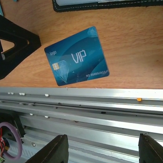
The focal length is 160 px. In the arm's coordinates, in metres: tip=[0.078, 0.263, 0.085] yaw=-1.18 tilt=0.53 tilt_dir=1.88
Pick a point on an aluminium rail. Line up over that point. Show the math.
Aluminium rail: at (135, 113)
Spot straight below the gripper: (146, 91)
Offset right in the picture ≈ -0.012 m
Offset up in the picture ≈ -0.035 m
Picture right, in the arm's axes = (cos(yaw), sin(yaw)) = (cos(-1.18), sin(-1.18)) = (0.381, -0.925)
Picture up, in the arm's axes = (-sin(yaw), cos(yaw)) = (0.925, 0.381)
Move = offset right × picture right + offset up × picture up = -0.012 × (0.381, -0.925) + (-0.035) × (0.925, 0.381) = (-0.037, -0.002) m
Goal = tip + move = (0.078, 0.263) + (-0.037, -0.002) = (0.041, 0.261) m
Length of the move = √((-0.037)² + (-0.002)²) = 0.037 m
Lined up before the move (within 0.02 m)? 0.037 ≥ 0.02, so no
